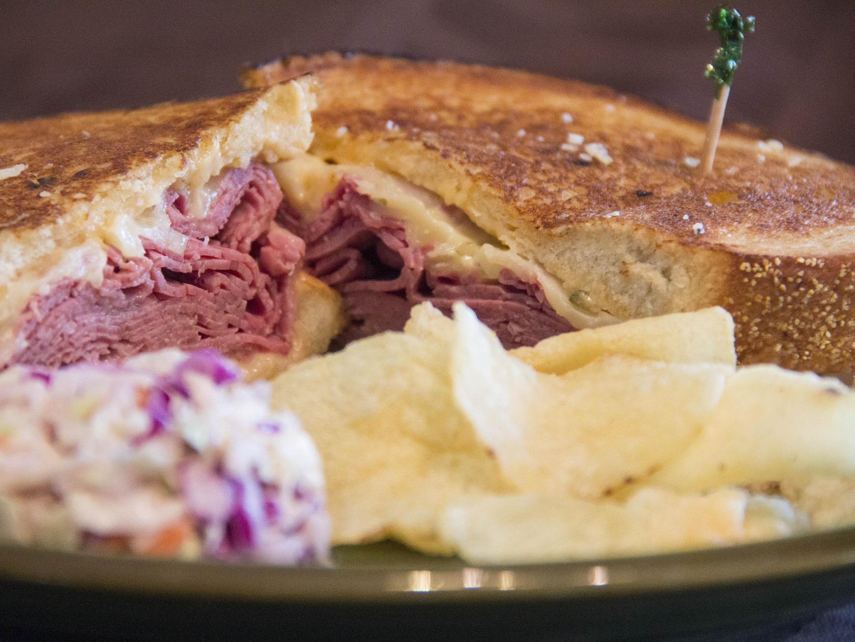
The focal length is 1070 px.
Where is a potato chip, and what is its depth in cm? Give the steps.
Position in the image: (609, 526)
Edges: (442, 531), (802, 517)
Size in the image = √((802 - 442)² + (531 - 517)²) = 360 px
Real size ≈ 5.9 cm
Depth = focal length × real size / size in the image = 1070 × 5.9 / 360 = 17.5 cm
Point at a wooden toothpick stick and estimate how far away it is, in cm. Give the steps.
Position in the image: (722, 71)
Edges: (707, 172), (732, 10)
Size in the image = √((732 - 707)² + (172 - 10)²) = 164 px
Real size ≈ 3.9 cm
Depth = focal length × real size / size in the image = 1070 × 3.9 / 164 = 25.4 cm
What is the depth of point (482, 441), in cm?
18.5
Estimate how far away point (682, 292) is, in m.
0.230
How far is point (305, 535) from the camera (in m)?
0.174
